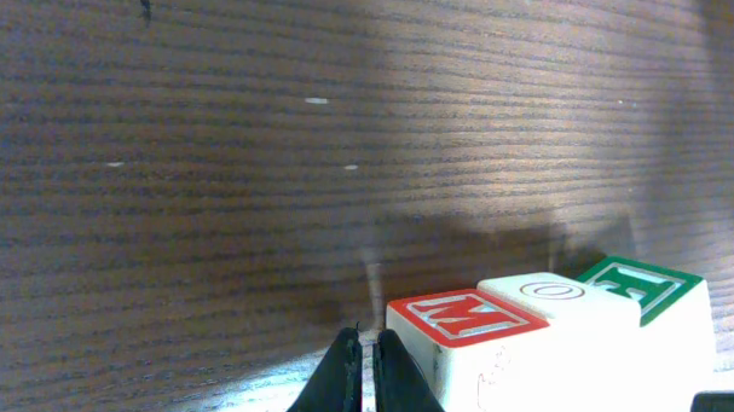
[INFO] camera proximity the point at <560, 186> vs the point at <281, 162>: the point at <281, 162>
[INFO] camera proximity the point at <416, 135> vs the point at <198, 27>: the point at <198, 27>
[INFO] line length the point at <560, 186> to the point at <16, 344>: 5.7 inches
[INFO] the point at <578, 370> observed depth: 3.7 inches
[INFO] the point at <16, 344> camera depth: 3.0 inches
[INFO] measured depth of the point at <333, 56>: 3.7 inches
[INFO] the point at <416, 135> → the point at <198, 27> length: 2.2 inches
